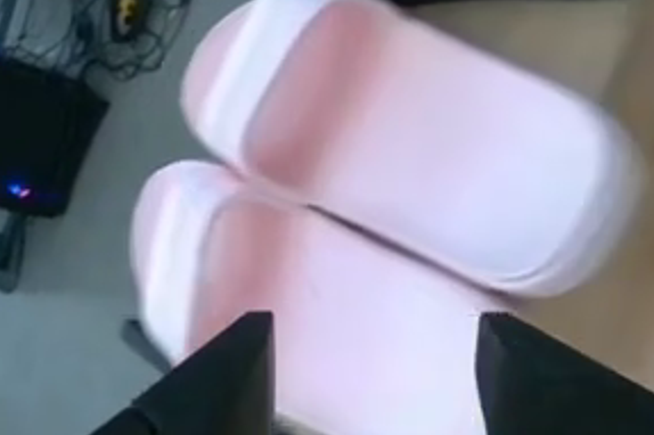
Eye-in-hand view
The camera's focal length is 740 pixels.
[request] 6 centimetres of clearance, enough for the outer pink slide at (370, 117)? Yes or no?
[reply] no
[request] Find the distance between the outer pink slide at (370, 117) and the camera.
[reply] 31.7 centimetres or so.
